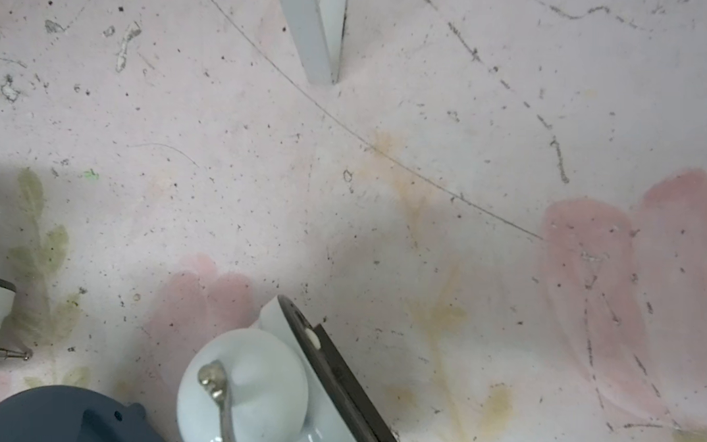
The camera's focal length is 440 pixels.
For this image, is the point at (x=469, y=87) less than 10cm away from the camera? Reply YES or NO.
NO.
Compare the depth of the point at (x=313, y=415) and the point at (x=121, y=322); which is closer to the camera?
The point at (x=313, y=415).
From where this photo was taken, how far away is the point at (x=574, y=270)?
19.9cm.
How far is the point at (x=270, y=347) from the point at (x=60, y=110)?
18.1cm.
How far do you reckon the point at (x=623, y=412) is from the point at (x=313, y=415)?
15.0cm.
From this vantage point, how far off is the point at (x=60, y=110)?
21.3cm.
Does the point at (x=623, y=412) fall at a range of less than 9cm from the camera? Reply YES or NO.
NO.
